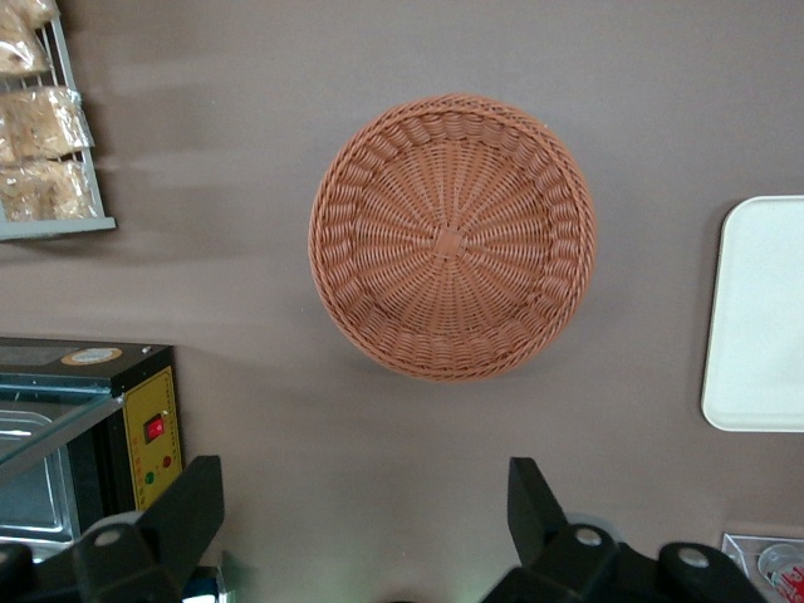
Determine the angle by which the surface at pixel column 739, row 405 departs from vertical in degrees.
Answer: 89
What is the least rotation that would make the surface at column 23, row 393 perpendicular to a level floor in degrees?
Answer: 83
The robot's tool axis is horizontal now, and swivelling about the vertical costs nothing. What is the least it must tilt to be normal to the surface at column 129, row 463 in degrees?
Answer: 10
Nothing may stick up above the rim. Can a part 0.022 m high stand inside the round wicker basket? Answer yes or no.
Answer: Yes
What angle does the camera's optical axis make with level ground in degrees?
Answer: 76
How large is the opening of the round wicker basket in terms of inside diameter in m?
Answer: 0.274
